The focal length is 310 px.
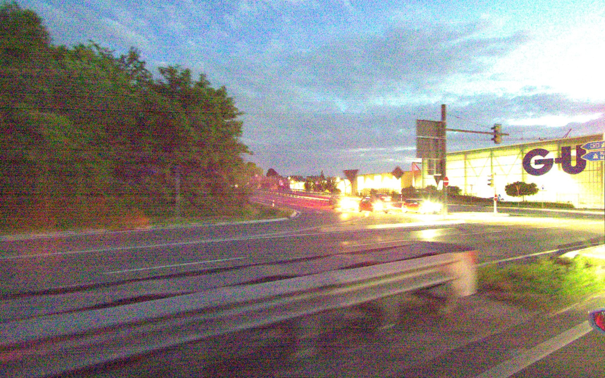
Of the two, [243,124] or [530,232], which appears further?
[243,124]

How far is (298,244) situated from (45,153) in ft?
49.1

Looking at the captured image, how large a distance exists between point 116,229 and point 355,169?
39.3 ft

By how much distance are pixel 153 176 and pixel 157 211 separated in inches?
111

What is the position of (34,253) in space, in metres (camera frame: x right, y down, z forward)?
(-7.55, 1.67, 8.67)

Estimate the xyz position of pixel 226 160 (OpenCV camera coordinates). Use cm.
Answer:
(-594, -227, 2354)

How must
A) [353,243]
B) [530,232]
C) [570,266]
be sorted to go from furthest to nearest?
[530,232], [353,243], [570,266]

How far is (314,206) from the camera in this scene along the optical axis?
4484 centimetres

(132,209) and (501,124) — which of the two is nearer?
(132,209)

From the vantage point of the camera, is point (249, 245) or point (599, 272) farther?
point (249, 245)

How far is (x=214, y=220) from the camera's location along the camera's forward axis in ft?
74.0

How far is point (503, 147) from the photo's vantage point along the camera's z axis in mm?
64644

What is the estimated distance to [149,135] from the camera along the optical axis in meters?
21.0

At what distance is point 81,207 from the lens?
17.2 m

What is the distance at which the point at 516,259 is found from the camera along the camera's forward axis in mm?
6984

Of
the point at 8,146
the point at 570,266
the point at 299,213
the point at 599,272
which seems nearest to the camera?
the point at 599,272

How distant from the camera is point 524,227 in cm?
1527

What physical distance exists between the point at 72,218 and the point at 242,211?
12368 millimetres

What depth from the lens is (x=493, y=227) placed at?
50.6 feet

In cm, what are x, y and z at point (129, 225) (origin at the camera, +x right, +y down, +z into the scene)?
(-1001, 189, 1775)

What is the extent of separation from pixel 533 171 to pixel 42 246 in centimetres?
7245

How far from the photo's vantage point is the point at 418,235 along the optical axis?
1180cm

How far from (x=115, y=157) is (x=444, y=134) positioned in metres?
19.9
